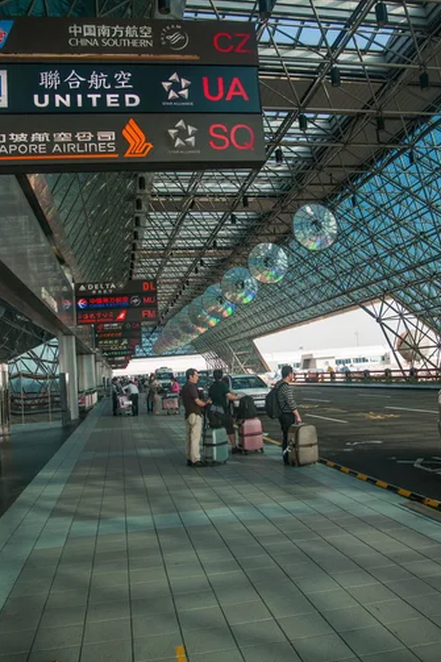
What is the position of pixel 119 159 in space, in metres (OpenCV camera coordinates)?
(-1.05, -1.77, 5.85)

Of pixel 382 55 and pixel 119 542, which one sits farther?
pixel 382 55

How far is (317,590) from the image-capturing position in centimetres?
475

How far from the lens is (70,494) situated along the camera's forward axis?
9.48m

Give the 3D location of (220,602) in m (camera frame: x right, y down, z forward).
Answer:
(0.00, 2.19, 4.66)

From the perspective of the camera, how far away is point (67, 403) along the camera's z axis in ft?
81.7

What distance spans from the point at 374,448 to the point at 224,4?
46.1ft

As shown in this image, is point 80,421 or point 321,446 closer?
point 321,446

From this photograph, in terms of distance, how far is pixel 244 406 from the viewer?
12860mm

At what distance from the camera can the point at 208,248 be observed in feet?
143

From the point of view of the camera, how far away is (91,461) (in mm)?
13155

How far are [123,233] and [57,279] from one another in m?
16.4

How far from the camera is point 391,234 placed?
130 feet

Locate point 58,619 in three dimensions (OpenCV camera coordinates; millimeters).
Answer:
(-1265, 2252, 4522)

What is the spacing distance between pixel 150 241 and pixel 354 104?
24747 millimetres

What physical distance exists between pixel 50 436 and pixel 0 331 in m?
4.59

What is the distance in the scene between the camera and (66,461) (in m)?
13.4

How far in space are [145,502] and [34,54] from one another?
239 inches

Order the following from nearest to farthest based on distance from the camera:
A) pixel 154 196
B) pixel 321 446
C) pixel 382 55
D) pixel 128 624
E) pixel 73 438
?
pixel 128 624, pixel 321 446, pixel 73 438, pixel 382 55, pixel 154 196

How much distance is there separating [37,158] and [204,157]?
170 cm

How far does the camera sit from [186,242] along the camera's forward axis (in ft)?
157

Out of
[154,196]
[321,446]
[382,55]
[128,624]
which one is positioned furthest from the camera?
[154,196]
